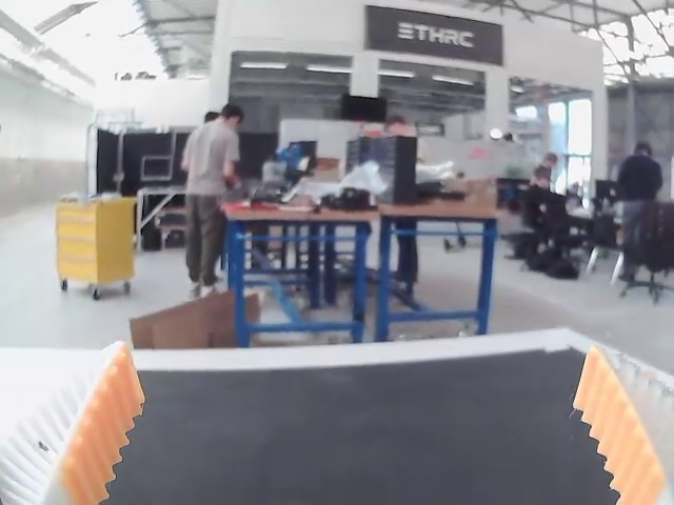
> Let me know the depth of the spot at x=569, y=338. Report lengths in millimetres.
approx. 1188 millimetres
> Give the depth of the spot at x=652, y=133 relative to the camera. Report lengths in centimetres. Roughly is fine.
approx. 572 centimetres
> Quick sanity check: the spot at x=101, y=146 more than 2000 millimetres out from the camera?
yes
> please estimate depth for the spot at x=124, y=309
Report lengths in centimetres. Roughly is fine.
approx. 340 centimetres
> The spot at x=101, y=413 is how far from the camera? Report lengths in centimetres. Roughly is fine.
approx. 10 centimetres
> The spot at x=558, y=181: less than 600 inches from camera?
yes
